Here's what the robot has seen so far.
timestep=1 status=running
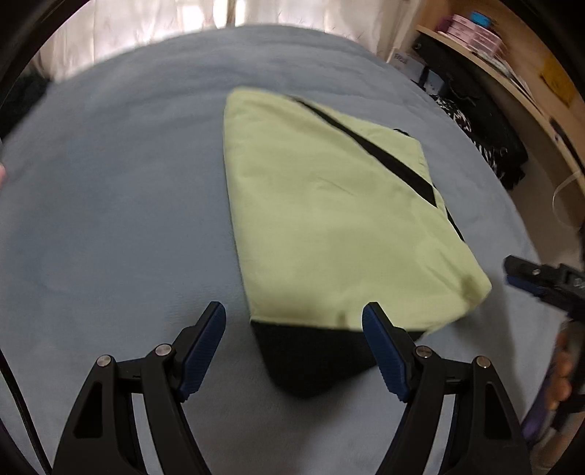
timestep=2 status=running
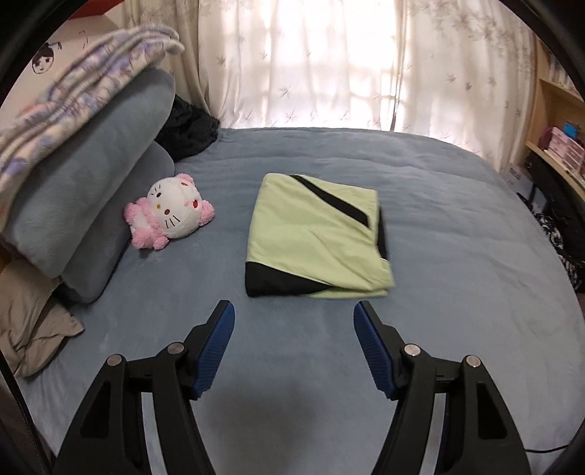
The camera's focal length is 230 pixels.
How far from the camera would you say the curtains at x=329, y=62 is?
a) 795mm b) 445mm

a

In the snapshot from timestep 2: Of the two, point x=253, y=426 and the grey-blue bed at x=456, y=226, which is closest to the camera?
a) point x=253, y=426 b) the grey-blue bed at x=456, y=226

a

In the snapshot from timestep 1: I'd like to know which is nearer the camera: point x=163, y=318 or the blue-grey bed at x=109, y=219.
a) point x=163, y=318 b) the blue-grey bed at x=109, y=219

a

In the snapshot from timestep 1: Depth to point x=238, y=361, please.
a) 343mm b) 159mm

b

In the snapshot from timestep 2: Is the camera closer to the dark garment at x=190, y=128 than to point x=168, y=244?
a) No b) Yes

a

